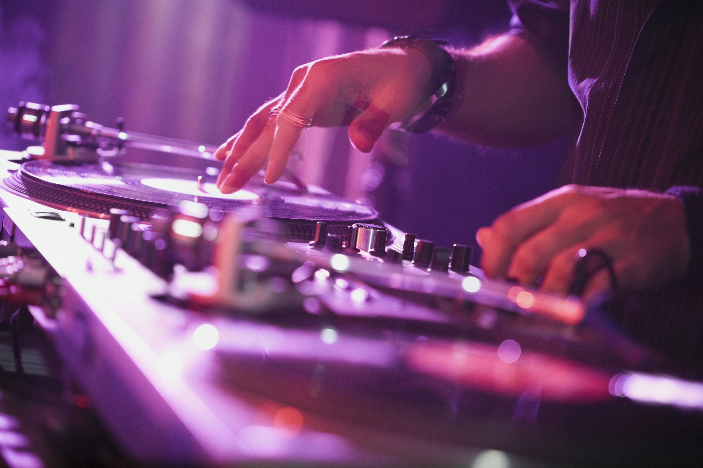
How far does point column 615, row 137 sit from the black wristwatch seen at column 437, row 80?
A. 0.427 m B. 0.240 m C. 0.135 m
C.

For this photo, is point column 615, row 137 or point column 415, row 326 closer to the camera?
A. point column 415, row 326 B. point column 615, row 137
A.

Distance of the black wristwatch seen at column 437, row 80 from the lens?
A. 0.837 m B. 0.584 m
B.

